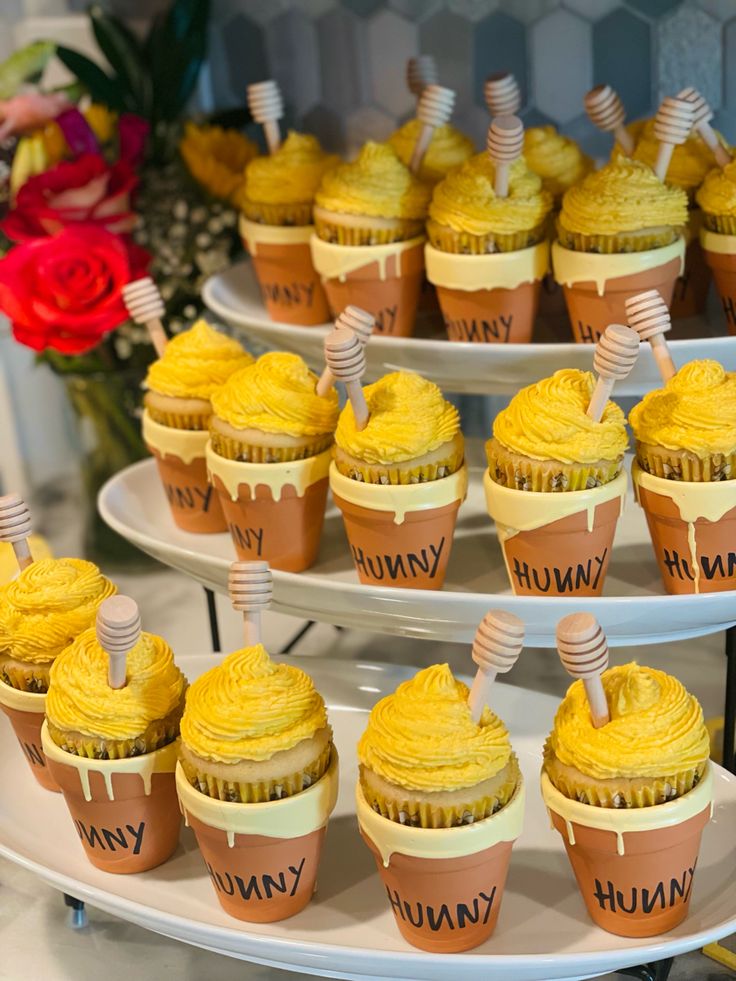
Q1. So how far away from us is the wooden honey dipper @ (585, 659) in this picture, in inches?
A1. 30.1 in

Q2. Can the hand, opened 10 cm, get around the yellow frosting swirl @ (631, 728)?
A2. Yes

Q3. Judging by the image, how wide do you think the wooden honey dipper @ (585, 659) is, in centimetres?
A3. 1.8 cm

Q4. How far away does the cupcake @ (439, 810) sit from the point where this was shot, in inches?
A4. 31.1 in

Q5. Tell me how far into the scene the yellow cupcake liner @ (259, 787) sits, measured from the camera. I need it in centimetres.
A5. 81.6 cm

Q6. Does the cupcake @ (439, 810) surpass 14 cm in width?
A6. No

